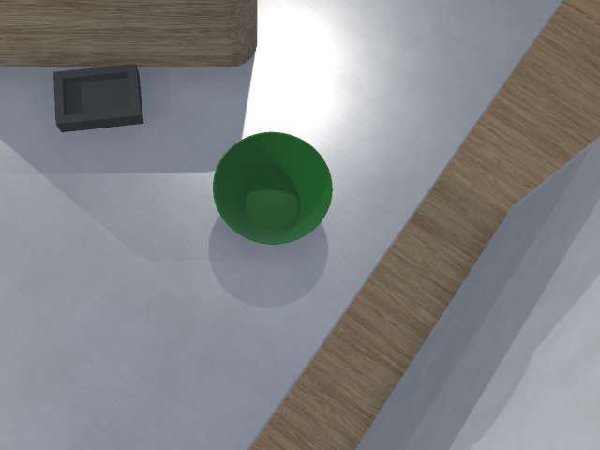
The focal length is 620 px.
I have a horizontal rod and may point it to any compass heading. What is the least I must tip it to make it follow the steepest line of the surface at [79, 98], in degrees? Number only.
0
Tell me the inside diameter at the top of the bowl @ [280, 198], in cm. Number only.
11
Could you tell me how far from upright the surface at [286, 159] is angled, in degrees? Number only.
29
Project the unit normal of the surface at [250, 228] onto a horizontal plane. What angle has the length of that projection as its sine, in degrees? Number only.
61
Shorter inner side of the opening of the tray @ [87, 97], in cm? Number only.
4
